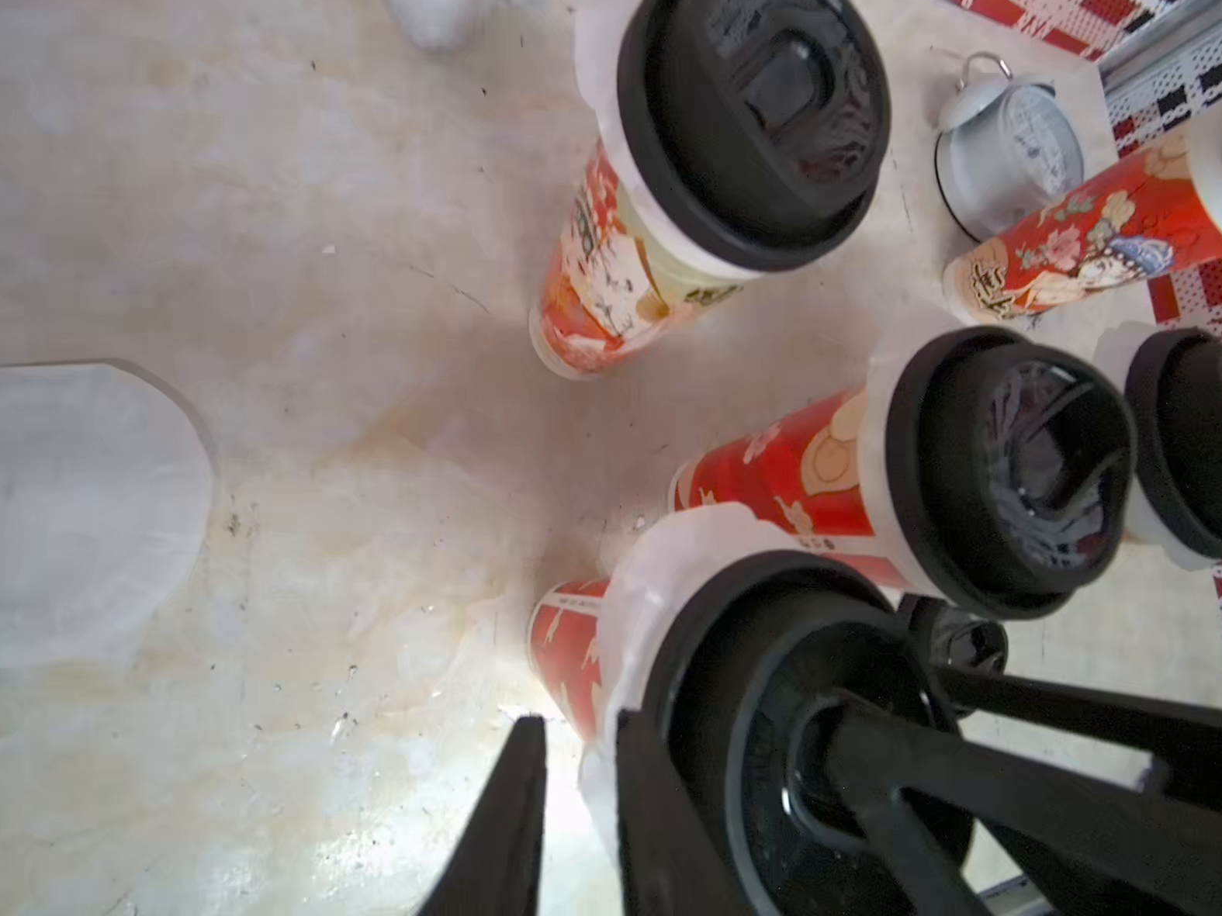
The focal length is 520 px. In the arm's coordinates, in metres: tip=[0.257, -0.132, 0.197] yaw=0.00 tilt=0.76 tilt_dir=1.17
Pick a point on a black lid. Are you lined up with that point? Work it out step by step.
Black lid: at (753, 96)
Spot straight below the gripper: (450, 629)
Gap right in the picture ≈ 0.051 m
Gap up in the picture ≈ 0.146 m
Picture right, in the arm's axes = (cos(yaw), sin(yaw)) = (cos(0.00), sin(0.00)) = (1.000, 0.000)
Picture up, in the arm's axes = (-sin(yaw), cos(yaw)) = (0.000, 1.000)
Move = gap right × picture right + gap up × picture up = 0.051 × (1.000, 0.000) + 0.146 × (0.000, 1.000) = (0.051, 0.146) m
New position = tip + move = (0.257, -0.132) + (0.051, 0.146) = (0.308, 0.014) m
Distance to move = √(0.051² + 0.146²) = 0.155 m
Lined up (within 0.02 m)? 0.155 ≥ 0.02, so no
